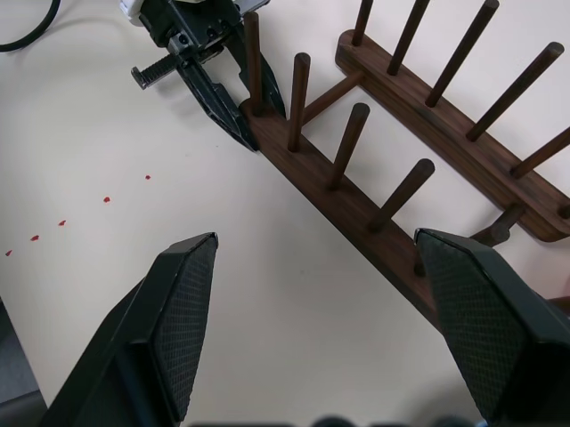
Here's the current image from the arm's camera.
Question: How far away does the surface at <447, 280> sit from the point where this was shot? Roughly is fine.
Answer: roughly 9cm

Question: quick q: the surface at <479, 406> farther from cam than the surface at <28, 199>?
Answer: no

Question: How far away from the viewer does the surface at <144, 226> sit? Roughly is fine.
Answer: roughly 23cm

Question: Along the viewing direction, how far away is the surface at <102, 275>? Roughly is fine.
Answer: roughly 21cm

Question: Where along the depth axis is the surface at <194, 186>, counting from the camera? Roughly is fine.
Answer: roughly 24cm

